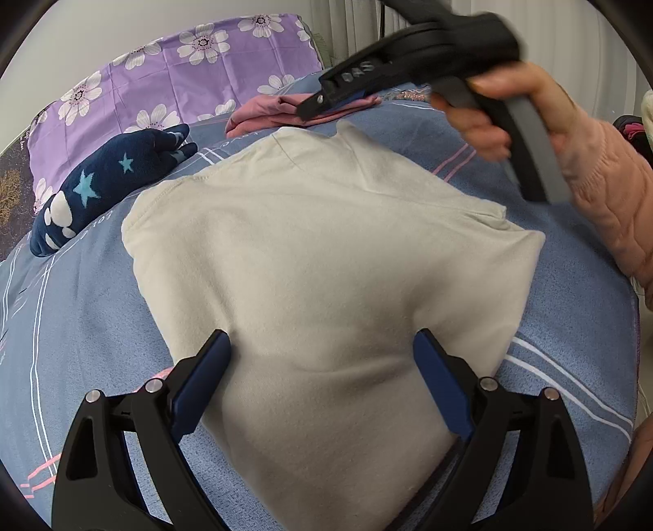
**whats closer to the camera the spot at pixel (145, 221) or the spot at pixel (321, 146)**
spot at pixel (145, 221)

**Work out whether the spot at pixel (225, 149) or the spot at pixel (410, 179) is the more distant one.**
spot at pixel (225, 149)

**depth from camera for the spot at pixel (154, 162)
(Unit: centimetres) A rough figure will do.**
26

